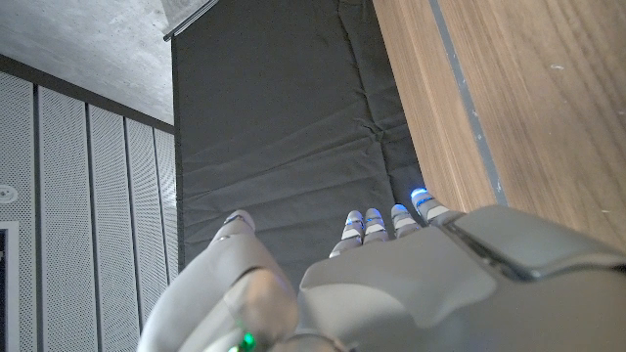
(1) Which sits further from the lens, point (380, 154) or point (190, 27)?
Solution: point (190, 27)
(2) Which sits further from the lens, point (193, 151) or point (152, 163)?
Solution: point (152, 163)
(3) Which sits further from the lens, point (74, 154) or point (344, 146)?
Solution: point (74, 154)
